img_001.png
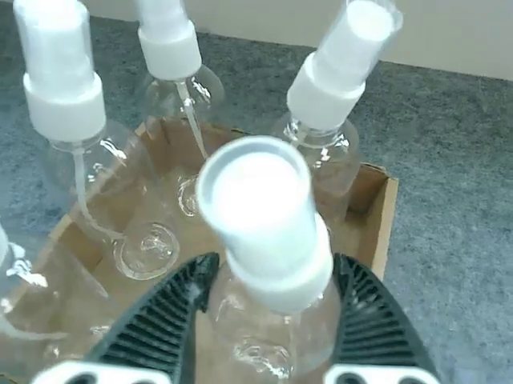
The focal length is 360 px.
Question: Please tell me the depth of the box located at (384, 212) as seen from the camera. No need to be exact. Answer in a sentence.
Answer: Along the camera's viewing axis, the box located at (384, 212) is 18 cm out.

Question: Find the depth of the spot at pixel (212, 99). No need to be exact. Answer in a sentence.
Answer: In this image, the depth of the spot at pixel (212, 99) is roughly 17 cm.

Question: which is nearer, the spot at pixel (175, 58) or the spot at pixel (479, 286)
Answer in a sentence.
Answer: Out of the spot at pixel (175, 58) and the spot at pixel (479, 286), closest to the camera is the spot at pixel (175, 58).

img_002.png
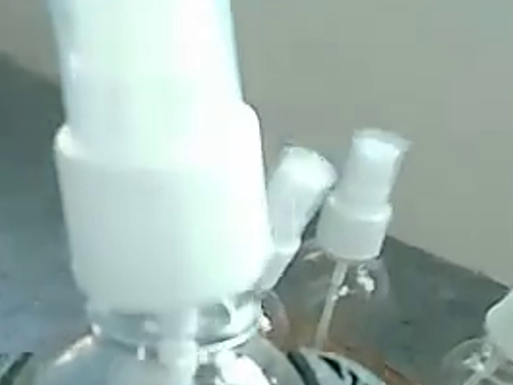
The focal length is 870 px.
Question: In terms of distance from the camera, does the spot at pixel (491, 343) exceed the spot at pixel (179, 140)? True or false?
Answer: true

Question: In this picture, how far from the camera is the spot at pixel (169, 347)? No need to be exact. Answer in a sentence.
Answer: As far as I can tell, the spot at pixel (169, 347) is 10 cm from the camera.

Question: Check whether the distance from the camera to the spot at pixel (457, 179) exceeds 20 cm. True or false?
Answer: true

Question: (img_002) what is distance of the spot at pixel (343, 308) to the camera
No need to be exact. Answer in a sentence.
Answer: The depth of the spot at pixel (343, 308) is 31 cm.

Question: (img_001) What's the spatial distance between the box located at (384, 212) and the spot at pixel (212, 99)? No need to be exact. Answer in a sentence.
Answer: The distance of the box located at (384, 212) from the spot at pixel (212, 99) is about 10 cm.

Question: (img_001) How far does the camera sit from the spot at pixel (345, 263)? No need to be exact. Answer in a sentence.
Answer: From where the picture was taken, the spot at pixel (345, 263) is about 11 cm away.

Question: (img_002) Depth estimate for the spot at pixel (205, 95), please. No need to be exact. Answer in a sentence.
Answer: Seen from the camera, the spot at pixel (205, 95) lies at a depth of 9 cm.

